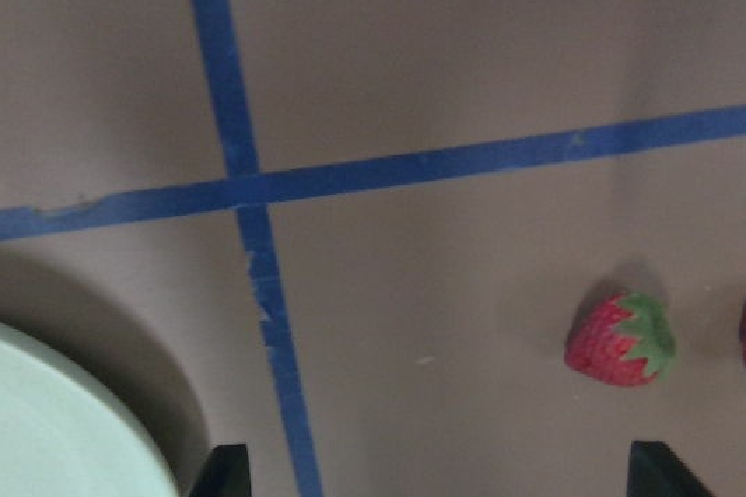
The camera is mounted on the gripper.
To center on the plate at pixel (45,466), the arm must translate left.
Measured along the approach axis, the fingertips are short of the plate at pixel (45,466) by 0.066 m.
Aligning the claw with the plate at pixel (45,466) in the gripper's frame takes 0.136 m left and 0.035 m down.
